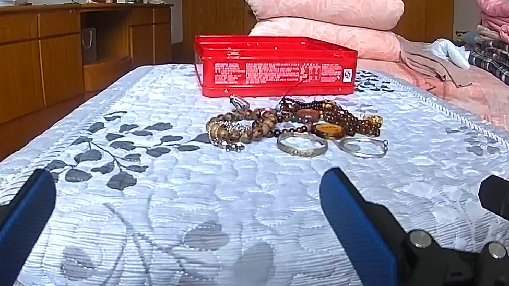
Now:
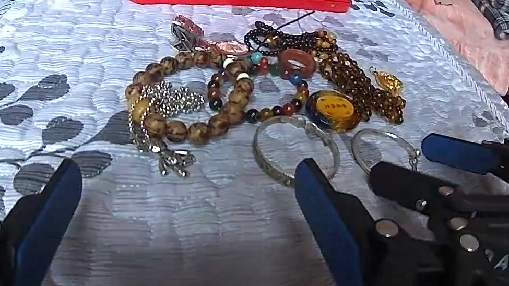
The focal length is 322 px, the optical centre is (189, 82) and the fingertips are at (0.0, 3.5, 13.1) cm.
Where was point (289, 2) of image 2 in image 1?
[309, 91]
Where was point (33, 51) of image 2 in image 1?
[146, 113]
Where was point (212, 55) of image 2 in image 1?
[255, 113]
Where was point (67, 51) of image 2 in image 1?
[167, 114]
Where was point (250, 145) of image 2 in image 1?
[275, 142]
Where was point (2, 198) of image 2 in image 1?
[140, 157]
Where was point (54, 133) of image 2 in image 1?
[166, 139]
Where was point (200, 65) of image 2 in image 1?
[247, 117]
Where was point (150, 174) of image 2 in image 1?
[220, 151]
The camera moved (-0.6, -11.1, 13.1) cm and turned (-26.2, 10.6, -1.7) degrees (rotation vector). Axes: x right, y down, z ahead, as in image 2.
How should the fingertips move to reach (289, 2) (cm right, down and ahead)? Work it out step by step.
Same point in image 1: (309, 91)
Lens distortion: too large to triangulate
Depth by eye ≈ 30.8 cm
Right of the camera ≈ 10.2 cm
Down from the camera ≈ -8.1 cm
From the fingertips = (right, down, depth) - fingertips = (10.2, -8.1, 30.8) - (0.0, 3.5, 13.1) = (10.2, -11.6, 17.7) cm
Would the fingertips close on that exact spot? no
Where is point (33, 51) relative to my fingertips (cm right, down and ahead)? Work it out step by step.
Same point in image 1: (146, 113)
Lens distortion: significant, but it mostly cancels in the depth
Without the rotation = (146, 113) rotated by (26.2, -10.6, 1.7) degrees = (78, -45)
Parallax in y = -45 - 51 = -96 px
Pixels from centre = -45 - 82 = -127 px
Depth = (focal length · move down - pixels from centre · move ahead) / parallax = (322 · (-11.1) - (-127) · 13.1) / (-96) = (-3574.2 - (-1663.7)) / (-96) = -1910.5 / (-96) = 19.9 cm
Right of the camera ≈ -10.6 cm
Down from the camera ≈ -2.1 cm
From the fingertips = (right, down, depth) - fingertips = (-10.6, -2.1, 19.9) - (0.0, 3.5, 13.1) = (-10.6, -5.6, 6.8) cm
Would the fingertips close on that exact spot? no
